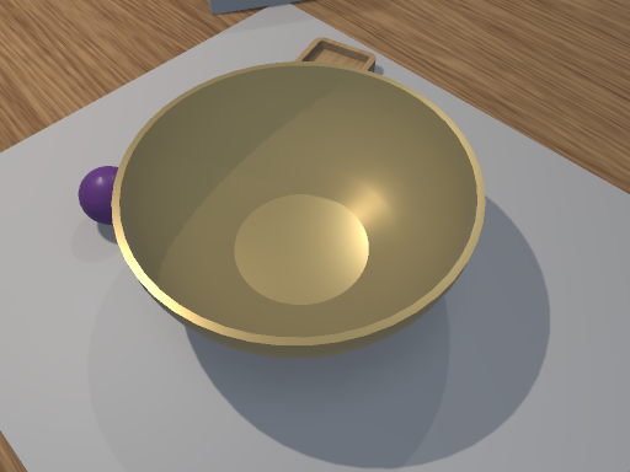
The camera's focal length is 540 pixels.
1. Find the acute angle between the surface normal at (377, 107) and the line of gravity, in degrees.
72
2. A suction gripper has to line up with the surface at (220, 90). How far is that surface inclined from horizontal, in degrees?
86
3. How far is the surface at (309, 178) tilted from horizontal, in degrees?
29
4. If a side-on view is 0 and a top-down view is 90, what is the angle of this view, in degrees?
54
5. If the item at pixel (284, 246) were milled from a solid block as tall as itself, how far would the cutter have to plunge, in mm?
70
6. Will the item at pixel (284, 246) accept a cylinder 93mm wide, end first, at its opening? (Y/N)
Y
